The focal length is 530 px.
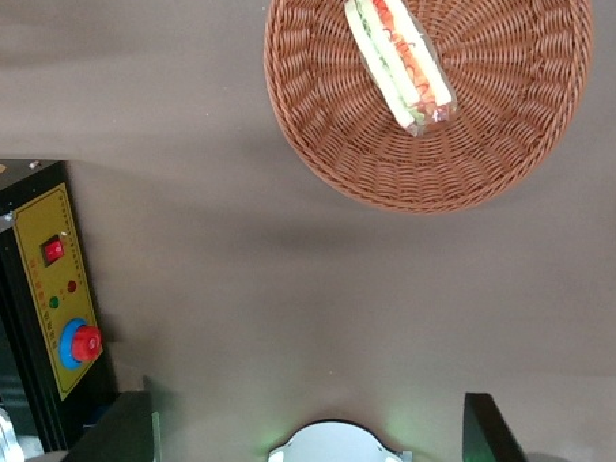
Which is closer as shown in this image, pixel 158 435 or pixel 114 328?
pixel 114 328

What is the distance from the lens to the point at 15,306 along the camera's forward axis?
1.825 feet

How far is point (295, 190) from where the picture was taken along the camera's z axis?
597 mm

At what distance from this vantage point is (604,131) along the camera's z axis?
519mm

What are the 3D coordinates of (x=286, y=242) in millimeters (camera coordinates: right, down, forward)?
(-24, 14, 625)

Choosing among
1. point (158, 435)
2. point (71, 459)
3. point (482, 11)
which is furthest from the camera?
point (158, 435)

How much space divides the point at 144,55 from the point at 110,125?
0.090 m

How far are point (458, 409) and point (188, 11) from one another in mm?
579

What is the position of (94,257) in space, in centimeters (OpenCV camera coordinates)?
(-26.1, 3.3, 67.1)

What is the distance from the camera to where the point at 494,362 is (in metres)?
0.651

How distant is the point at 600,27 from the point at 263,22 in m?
0.328

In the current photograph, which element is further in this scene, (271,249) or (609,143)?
(271,249)

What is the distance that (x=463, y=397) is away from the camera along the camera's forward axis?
0.679 metres

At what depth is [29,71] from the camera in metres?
0.588

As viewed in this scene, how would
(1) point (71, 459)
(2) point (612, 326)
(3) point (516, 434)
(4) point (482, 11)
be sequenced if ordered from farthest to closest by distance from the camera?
(3) point (516, 434) → (2) point (612, 326) → (4) point (482, 11) → (1) point (71, 459)

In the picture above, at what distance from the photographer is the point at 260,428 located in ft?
2.457

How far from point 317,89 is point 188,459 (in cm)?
57.8

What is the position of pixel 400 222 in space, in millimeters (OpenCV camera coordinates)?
(106, -10, 594)

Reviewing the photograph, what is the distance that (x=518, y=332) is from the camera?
0.628 meters

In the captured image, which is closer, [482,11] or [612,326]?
[482,11]

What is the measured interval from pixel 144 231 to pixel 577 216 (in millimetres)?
499

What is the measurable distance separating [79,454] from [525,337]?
607mm

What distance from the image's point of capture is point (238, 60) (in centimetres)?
54.9
